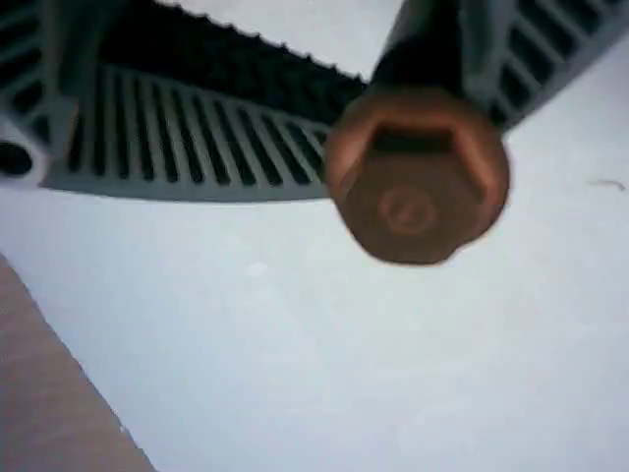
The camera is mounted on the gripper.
Does the point at (531, 274) lie farther from the camera than the point at (238, 401)? Answer: yes
Does the point at (152, 444) lie farther from the camera than the point at (183, 322)? Answer: no
How far is the point at (238, 401) located from the point at (531, 274)? Measure in millimeters. Answer: 197
What depth does the camera see the point at (319, 375) at? Measure in millimeters. Answer: 229
